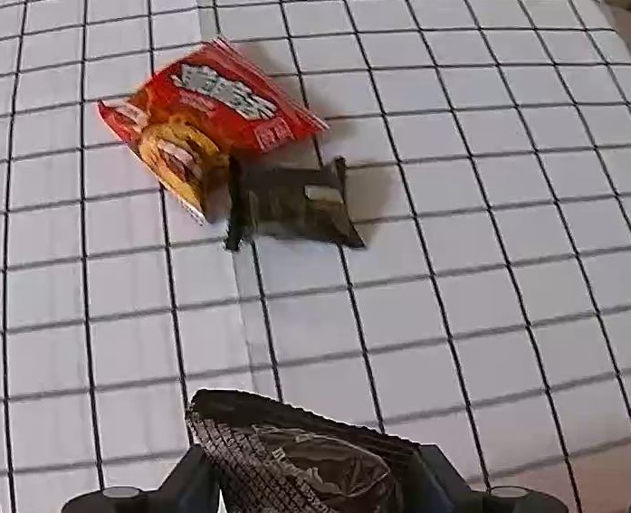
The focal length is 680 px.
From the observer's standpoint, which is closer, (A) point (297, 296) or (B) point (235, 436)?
(B) point (235, 436)

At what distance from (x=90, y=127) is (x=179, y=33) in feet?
0.32

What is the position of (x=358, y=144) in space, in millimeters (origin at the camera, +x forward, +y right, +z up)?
(414, 27, 69)

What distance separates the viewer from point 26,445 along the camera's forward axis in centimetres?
31.1

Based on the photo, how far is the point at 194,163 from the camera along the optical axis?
36.0 centimetres

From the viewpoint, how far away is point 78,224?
1.221ft

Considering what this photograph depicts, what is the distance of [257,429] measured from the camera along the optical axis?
135 millimetres

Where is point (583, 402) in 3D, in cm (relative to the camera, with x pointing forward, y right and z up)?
(34.7, 14.8, -7.9)

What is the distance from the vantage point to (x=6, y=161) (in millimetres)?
388

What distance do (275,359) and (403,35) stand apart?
0.26 metres

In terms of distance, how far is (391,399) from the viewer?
341 millimetres

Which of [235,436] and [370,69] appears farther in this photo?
[370,69]

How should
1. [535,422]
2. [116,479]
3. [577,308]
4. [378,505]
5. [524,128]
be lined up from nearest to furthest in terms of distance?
[378,505]
[116,479]
[535,422]
[577,308]
[524,128]

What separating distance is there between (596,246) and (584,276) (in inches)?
0.96

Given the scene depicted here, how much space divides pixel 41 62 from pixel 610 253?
39.6 centimetres

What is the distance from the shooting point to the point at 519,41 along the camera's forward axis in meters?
0.47

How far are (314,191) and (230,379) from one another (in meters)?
0.11

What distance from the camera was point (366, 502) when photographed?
0.413ft

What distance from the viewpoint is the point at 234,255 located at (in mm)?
371

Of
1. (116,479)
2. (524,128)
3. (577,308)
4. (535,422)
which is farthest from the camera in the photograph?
(524,128)

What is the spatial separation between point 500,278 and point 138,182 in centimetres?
21.7

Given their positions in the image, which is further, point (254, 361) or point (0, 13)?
point (0, 13)

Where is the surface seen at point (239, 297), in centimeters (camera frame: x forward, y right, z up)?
(35.9, -4.0, -2.1)
